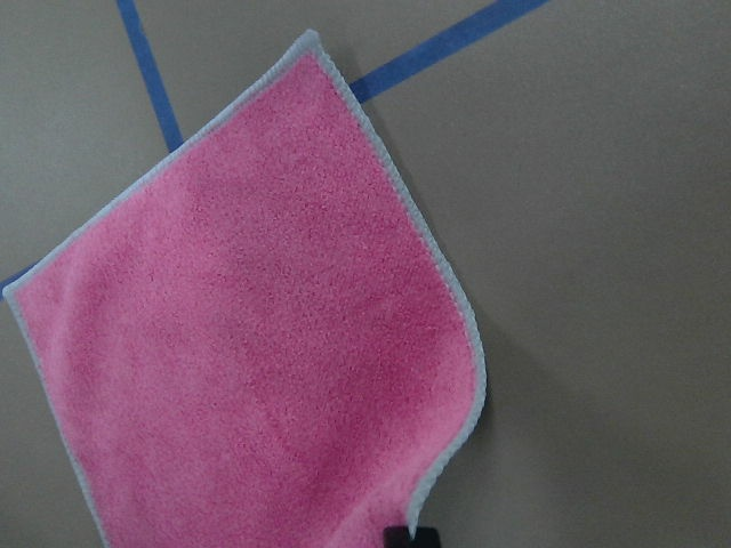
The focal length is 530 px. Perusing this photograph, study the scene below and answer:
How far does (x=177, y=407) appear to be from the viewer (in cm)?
26.7

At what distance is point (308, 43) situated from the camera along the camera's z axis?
232 millimetres

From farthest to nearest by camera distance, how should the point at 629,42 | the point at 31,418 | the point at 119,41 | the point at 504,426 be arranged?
the point at 31,418
the point at 119,41
the point at 504,426
the point at 629,42

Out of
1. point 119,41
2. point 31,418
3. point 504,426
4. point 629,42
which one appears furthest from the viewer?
point 31,418

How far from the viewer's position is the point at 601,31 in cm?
19.0

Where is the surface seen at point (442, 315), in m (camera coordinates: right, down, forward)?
(0.031, 0.018, 0.215)

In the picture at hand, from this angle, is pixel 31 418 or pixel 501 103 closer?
pixel 501 103

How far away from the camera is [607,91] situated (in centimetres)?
19.0

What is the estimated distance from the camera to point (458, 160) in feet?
0.69

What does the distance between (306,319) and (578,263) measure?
0.378 feet

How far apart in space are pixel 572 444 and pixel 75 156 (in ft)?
0.93

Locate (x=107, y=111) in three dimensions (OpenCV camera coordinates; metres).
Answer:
(-0.136, -0.085, 0.278)

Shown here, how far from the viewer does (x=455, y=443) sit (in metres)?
0.21

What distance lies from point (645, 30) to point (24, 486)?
0.40 metres

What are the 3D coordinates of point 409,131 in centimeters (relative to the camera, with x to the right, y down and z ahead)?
(1.8, -5.8, 21.8)

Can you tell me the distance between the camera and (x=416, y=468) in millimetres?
206

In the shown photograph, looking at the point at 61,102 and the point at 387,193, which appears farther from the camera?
the point at 61,102

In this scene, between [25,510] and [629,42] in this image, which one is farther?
[25,510]

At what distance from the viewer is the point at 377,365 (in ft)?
0.73

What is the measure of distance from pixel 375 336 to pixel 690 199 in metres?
0.13

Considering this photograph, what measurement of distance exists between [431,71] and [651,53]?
80 millimetres

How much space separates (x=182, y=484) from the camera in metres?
0.27
